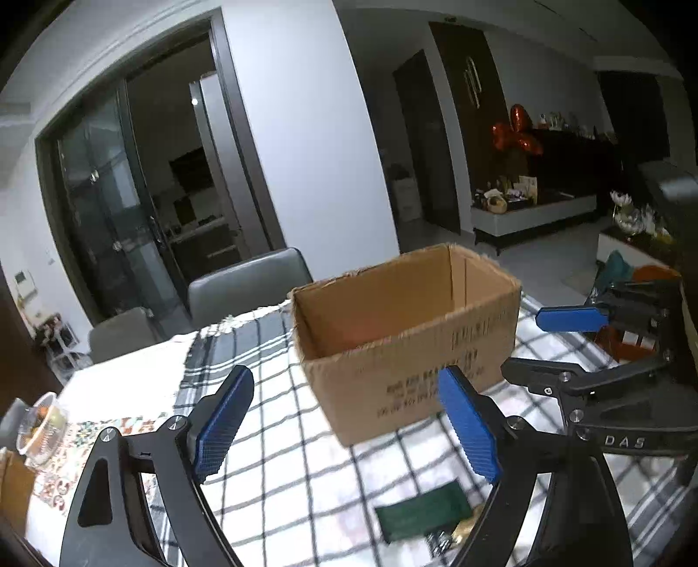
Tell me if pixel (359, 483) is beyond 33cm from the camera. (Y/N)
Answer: N
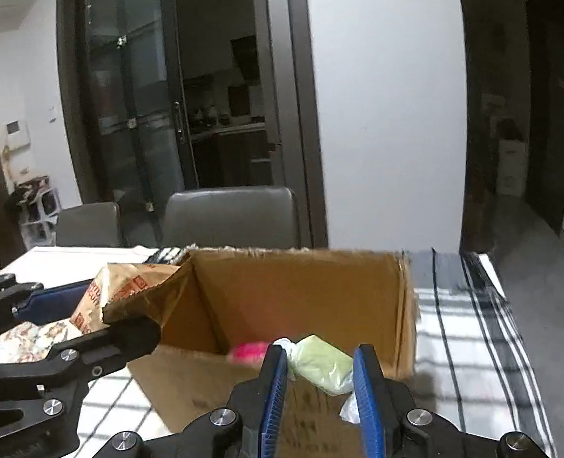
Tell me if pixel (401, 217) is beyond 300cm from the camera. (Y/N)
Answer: N
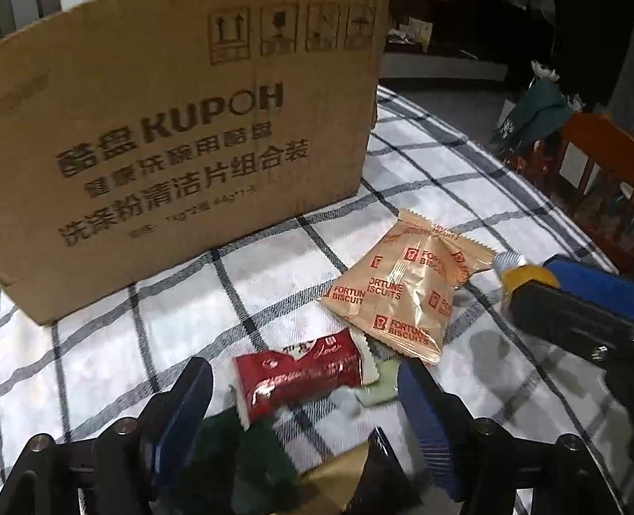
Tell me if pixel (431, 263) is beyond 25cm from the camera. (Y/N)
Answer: N
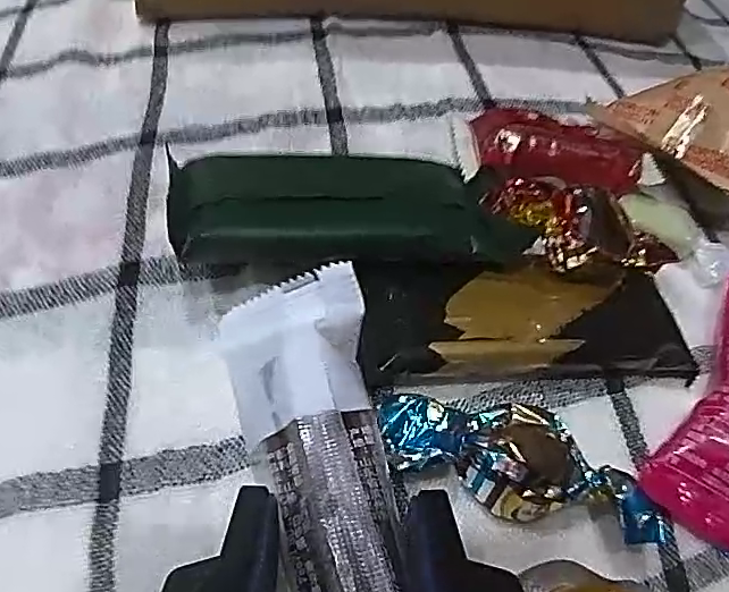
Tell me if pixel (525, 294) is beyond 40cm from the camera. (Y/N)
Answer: N
